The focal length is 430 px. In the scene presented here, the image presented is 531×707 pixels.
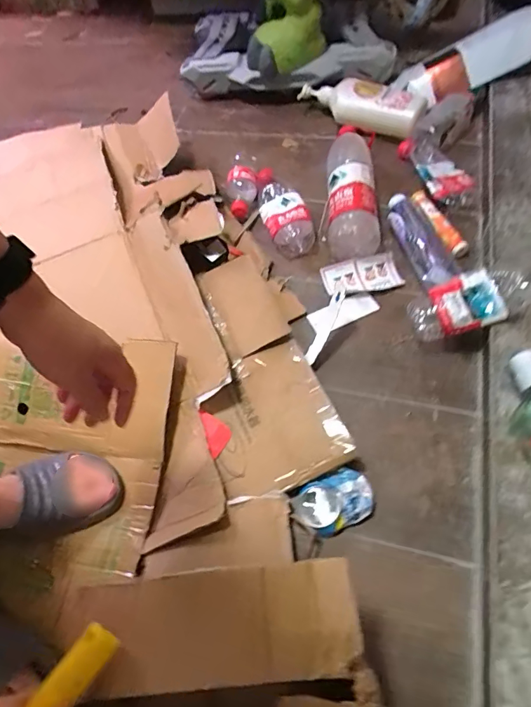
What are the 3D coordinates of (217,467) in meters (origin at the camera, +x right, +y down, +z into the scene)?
(-0.067, 0.160, 0.605)

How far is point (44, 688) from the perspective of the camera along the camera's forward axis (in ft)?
1.11

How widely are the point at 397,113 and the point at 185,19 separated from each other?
82.4cm

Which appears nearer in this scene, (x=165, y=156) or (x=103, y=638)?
(x=103, y=638)

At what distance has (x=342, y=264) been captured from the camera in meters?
0.77

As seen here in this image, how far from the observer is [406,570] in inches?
21.16

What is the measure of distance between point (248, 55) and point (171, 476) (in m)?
1.04

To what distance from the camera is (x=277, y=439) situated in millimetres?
612

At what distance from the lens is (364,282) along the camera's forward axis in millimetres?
776

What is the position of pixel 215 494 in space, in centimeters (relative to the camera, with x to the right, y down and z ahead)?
(-6.8, 18.9, 57.8)

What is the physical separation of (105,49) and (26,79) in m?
0.52

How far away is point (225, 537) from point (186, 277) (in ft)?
1.24

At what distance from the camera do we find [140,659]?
37.9 centimetres

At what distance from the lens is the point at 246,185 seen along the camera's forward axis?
908 mm

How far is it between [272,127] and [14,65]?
1.28 m

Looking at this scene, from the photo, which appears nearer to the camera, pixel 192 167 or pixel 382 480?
pixel 382 480

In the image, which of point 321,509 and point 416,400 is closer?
point 321,509

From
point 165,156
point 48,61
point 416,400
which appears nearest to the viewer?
point 416,400

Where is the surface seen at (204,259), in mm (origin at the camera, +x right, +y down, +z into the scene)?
(-108, -166, 756)

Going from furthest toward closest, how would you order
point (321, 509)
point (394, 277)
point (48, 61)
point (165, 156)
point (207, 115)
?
point (48, 61) > point (207, 115) > point (165, 156) > point (394, 277) > point (321, 509)

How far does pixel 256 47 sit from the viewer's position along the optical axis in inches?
41.02

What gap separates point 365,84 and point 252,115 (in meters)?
0.30

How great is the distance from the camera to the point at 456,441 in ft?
2.00
